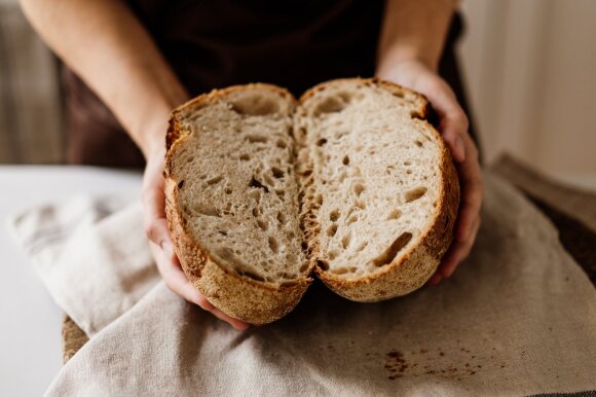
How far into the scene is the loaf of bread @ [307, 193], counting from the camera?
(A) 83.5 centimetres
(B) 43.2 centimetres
(A)

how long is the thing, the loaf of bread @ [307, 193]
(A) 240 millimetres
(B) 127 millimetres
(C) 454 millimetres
(A)

